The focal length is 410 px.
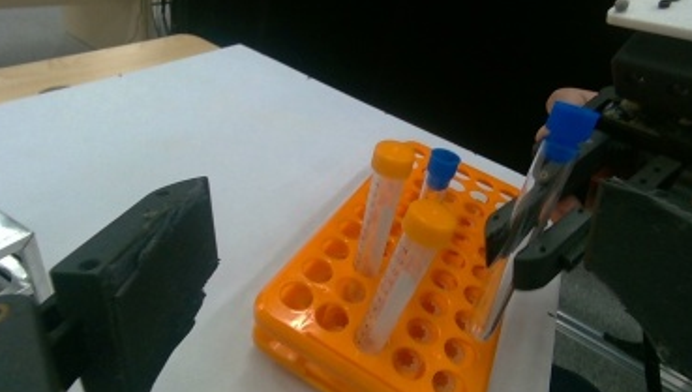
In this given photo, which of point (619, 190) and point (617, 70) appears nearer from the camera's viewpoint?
point (619, 190)

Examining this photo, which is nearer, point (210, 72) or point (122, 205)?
point (122, 205)

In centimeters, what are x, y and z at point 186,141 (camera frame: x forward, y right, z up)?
(38.7, -15.0, 5.2)

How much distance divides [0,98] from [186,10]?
3.610 feet

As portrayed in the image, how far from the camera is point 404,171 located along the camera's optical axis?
7.81 inches

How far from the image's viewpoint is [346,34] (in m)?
1.208

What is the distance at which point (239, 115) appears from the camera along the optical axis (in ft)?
1.455

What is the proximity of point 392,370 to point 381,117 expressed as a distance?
1.214ft

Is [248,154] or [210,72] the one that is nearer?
[248,154]

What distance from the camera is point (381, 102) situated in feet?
4.017

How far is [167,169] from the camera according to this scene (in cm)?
35.1

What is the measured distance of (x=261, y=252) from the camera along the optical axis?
11.95 inches

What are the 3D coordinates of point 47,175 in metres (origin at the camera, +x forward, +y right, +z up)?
(0.313, -0.226, 0.016)

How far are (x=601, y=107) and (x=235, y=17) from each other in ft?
4.673

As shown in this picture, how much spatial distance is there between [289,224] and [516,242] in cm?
20.6

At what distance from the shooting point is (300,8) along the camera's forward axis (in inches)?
49.69

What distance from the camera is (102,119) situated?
384 mm

